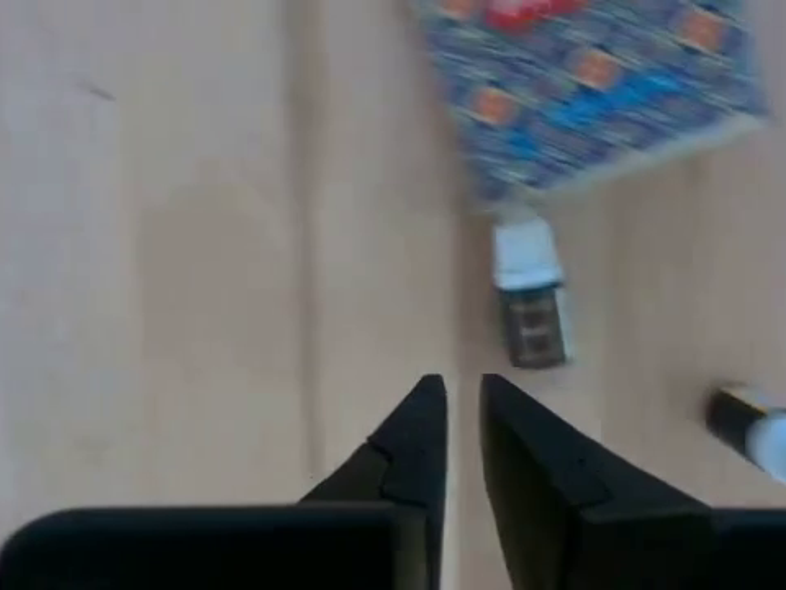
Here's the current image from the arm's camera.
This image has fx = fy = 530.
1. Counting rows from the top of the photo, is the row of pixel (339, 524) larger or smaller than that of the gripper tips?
larger
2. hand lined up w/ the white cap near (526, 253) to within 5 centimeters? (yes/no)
yes
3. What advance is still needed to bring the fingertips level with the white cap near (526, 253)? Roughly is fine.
approximately 5 centimeters
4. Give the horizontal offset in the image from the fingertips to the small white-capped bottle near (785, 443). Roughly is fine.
right 9 centimeters
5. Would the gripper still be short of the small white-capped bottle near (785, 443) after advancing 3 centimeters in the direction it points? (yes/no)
no
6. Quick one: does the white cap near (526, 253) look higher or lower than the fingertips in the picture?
higher
